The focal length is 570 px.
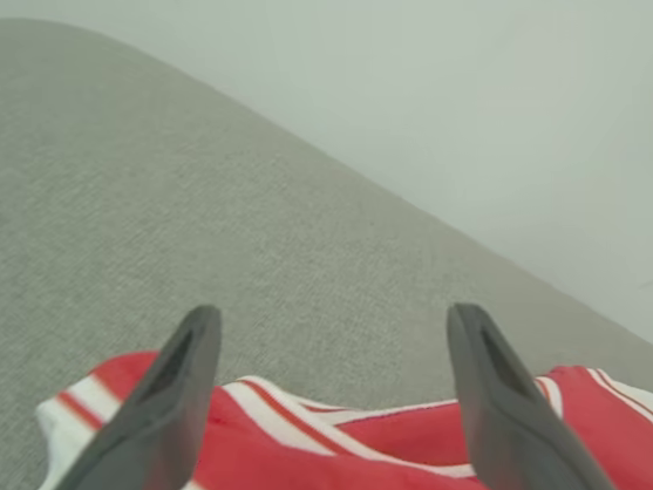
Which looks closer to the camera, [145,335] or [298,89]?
[145,335]

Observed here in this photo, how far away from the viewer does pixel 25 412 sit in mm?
176

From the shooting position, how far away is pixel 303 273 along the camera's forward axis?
0.29 metres

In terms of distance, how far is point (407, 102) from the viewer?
1.880ft

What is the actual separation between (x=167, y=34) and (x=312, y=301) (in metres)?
0.45

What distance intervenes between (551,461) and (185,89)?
0.41 m

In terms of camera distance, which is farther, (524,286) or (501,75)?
(501,75)

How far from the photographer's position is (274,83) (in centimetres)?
60.0

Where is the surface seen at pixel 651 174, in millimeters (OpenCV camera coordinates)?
(308, -67, 540)

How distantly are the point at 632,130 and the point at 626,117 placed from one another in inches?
0.53

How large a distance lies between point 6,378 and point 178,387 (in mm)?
130

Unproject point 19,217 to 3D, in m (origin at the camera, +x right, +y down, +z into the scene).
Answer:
(-0.131, -0.012, 0.242)

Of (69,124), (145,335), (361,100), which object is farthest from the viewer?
(361,100)

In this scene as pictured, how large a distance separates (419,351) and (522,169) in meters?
0.35

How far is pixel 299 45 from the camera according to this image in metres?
0.58

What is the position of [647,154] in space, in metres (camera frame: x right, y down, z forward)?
(0.301, -0.084, 0.533)

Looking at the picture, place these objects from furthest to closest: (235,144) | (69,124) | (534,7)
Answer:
(534,7) → (235,144) → (69,124)

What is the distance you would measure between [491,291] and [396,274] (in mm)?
77

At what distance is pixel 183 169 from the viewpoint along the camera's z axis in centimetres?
32.7

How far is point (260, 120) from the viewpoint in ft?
1.46

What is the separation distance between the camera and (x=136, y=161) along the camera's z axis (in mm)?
313

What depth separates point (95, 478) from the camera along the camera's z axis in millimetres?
68

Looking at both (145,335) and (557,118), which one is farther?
(557,118)
